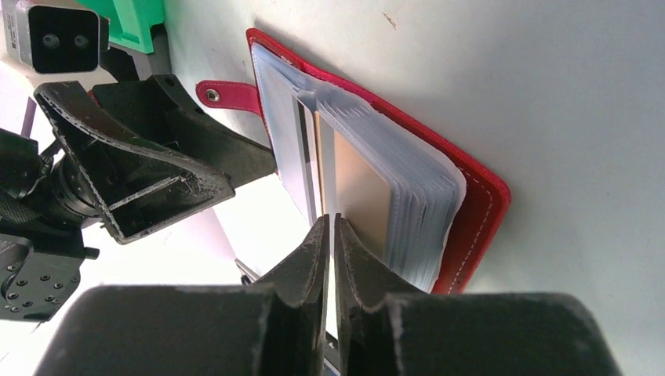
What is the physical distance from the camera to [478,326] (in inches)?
1.21

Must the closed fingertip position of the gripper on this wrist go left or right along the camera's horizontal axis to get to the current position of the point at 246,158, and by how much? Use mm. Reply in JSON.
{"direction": "left", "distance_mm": 58}

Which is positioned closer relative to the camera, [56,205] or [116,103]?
[116,103]

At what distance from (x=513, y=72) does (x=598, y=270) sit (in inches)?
2.02

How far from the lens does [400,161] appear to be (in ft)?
0.329

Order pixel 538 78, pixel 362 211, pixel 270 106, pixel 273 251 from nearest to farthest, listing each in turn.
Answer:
pixel 538 78, pixel 362 211, pixel 270 106, pixel 273 251

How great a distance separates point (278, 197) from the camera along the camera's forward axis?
0.936 ft

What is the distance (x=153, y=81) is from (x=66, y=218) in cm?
13.0

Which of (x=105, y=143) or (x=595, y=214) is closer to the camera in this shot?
(x=595, y=214)

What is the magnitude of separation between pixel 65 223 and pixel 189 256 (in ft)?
1.784

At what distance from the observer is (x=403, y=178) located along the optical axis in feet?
0.312

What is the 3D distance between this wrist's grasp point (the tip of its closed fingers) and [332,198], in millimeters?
12

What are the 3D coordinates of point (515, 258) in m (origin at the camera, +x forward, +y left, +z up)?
(0.099, -0.053, -0.021)

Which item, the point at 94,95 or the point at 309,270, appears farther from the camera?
the point at 94,95

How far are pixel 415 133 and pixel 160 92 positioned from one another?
20.9 centimetres

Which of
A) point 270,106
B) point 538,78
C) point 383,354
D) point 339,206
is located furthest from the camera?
point 270,106

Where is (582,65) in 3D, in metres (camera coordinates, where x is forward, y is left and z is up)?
(0.066, -0.049, 0.024)

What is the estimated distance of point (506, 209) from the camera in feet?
0.306

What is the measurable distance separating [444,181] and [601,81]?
0.135 feet

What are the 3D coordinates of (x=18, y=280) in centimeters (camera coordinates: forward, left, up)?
(25.2, 23.9, -7.0)

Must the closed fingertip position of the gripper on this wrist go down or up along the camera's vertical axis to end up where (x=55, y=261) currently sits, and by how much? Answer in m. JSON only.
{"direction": "down", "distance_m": 0.040}

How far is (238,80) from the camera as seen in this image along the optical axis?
245 millimetres

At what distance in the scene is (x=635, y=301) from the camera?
0.076 m

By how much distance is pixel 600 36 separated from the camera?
0.202 feet

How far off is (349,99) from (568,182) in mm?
76

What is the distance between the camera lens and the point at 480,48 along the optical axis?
0.082 m

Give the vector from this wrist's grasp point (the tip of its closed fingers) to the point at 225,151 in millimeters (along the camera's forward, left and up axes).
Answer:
(80, 73, 42)
